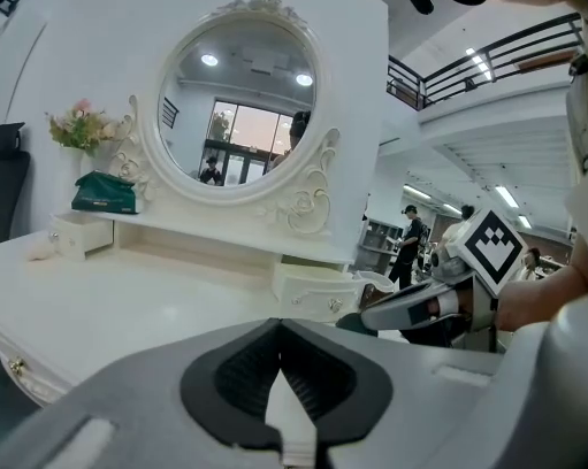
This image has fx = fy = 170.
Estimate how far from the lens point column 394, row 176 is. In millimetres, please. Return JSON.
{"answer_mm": 3773}
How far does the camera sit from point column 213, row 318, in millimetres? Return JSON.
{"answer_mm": 227}
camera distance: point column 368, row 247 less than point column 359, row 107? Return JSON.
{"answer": false}
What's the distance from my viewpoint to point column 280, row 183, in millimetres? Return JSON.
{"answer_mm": 437}
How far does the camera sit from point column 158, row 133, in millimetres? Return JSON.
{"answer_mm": 357}
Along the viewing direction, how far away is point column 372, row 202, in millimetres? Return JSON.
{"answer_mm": 3802}
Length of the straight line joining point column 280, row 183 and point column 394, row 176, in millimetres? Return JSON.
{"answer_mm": 4299}
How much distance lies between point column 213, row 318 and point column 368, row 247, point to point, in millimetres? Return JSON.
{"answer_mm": 4120}
